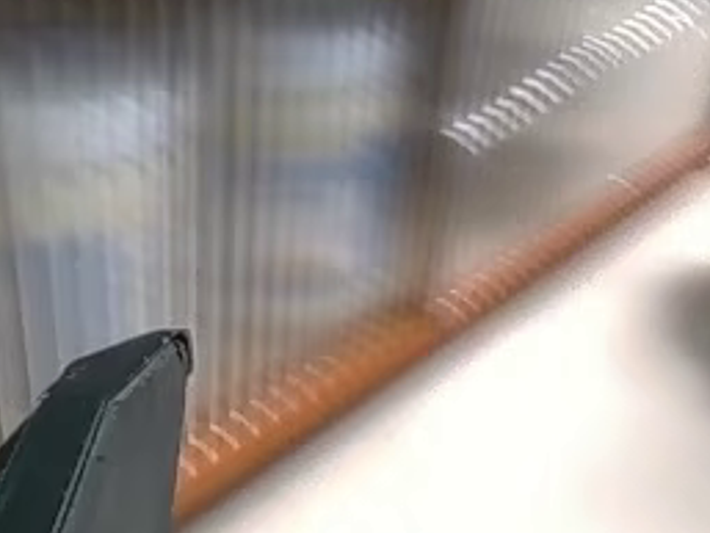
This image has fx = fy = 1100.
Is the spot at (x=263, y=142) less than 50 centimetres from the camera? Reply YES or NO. YES
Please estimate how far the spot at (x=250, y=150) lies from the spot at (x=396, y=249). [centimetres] Approx. 7.7 centimetres
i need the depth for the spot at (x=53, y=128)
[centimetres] Approx. 22.3 centimetres
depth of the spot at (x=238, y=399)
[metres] Approx. 0.297 metres
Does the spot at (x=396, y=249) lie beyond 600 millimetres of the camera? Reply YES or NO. NO
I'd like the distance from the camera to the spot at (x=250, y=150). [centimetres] Approx. 26.8 centimetres
